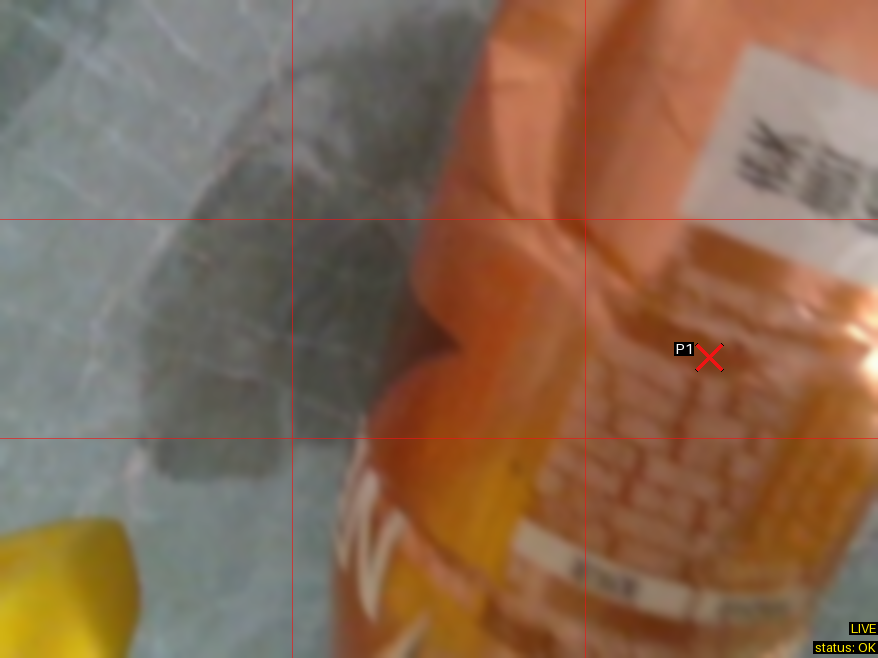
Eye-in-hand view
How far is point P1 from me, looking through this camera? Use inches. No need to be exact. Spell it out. three inches
